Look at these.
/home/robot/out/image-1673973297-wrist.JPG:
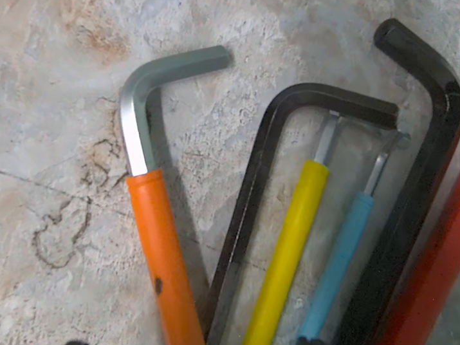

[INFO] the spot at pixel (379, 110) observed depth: 0.160 m
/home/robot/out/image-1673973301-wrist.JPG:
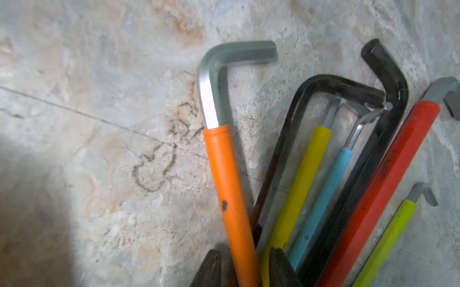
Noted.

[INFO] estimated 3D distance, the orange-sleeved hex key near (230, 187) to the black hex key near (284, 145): 0.037 m
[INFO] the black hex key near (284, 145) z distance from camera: 0.099 m
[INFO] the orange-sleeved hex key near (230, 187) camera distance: 0.081 m
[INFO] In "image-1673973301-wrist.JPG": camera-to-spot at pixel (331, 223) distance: 0.116 m
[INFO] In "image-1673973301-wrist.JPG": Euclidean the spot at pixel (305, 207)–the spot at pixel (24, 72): 0.137 m
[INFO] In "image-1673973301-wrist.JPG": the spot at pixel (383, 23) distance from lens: 0.116 m
